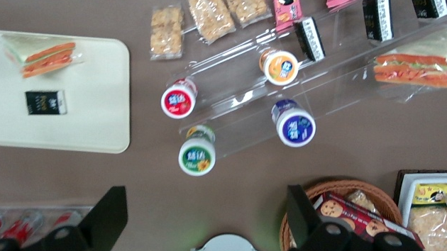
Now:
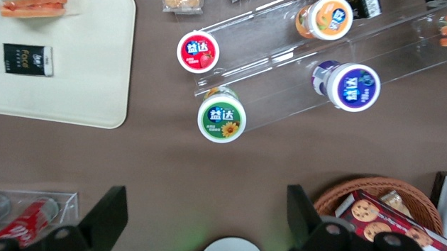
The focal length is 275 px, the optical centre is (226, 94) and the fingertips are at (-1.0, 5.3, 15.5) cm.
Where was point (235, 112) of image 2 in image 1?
[206, 153]
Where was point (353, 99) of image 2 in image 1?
[295, 138]
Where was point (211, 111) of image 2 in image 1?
[188, 153]
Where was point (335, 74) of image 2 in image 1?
[281, 119]
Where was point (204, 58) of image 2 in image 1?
[183, 106]
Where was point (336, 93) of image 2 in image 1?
[282, 134]
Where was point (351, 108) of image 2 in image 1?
[295, 143]
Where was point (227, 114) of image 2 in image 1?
[200, 155]
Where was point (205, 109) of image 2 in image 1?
[183, 152]
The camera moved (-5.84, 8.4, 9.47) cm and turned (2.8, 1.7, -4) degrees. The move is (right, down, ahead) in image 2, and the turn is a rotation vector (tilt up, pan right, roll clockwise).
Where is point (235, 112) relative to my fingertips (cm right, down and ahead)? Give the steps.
Match in image 1: (206, 153)
Lens distortion: small
Without the rotation = (206, 153) rotated by (-2.8, -1.7, 4) degrees = (193, 166)
Shift in y = 166 - 112 = 54 px
Pixels from centre = 166 - 94 = 72 px
Depth = (focal length * move down - pixels from centre * move ahead) / shift = (275 * 8.4 - 72 * 9.47) / 54 = (2310 - 681.84) / 54 = 1628.16 / 54 = 30.2 cm
Right of the camera = (x - centre x) * depth / focal length = (235 - 226) * 30.2 / 275 = 1.0 cm
Down from the camera = (y - centre y) * depth / focal length = (112 - 94) * 30.2 / 275 = 2.0 cm
Offset = (right, down, depth) - fingertips = (1.0, 2.0, 30.2) - (-1.0, 5.3, 15.5) = (2.0, -3.3, 14.7) cm
Between the fingers? no
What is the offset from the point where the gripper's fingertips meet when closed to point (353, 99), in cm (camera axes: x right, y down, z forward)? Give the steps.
Match in image 1: (295, 138)
Lens distortion: small
Without the rotation = (295, 138) rotated by (-2.8, -1.7, 4) degrees = (283, 156)
Shift in x = 283 - 353 = -70 px
Pixels from centre = 283 - 226 = 57 px
Depth = (focal length * move right - pixels from centre * move ahead) / shift = (275 * (-5.84) - 57 * 9.47) / (-70) = (-1606 - 539.79) / (-70) = -2145.79 / (-70) = 30.7 cm
Right of the camera = (x - centre x) * depth / focal length = (353 - 226) * 30.7 / 275 = 14.2 cm
Down from the camera = (y - centre y) * depth / focal length = (99 - 94) * 30.7 / 275 = 0.6 cm
Offset = (right, down, depth) - fingertips = (14.2, 0.6, 30.7) - (-1.0, 5.3, 15.5) = (15.2, -4.7, 15.2) cm
Between the fingers? no
